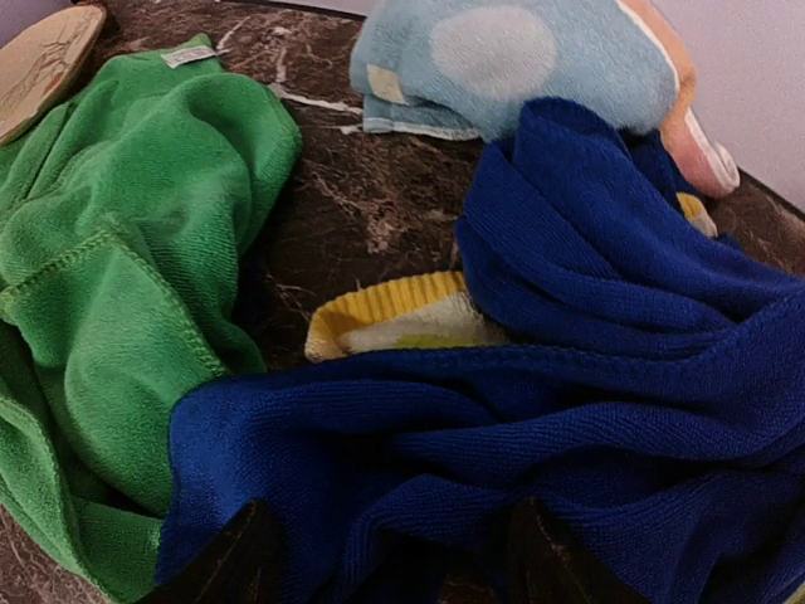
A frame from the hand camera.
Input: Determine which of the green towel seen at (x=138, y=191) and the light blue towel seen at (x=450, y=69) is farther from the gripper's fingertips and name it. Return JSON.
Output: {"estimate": "green towel"}
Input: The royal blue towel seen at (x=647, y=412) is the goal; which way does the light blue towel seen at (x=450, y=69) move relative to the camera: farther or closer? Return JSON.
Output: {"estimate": "closer"}
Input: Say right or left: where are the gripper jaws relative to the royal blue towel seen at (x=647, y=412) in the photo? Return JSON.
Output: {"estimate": "left"}
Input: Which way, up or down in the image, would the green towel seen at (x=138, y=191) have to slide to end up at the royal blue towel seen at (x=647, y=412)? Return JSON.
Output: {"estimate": "down"}
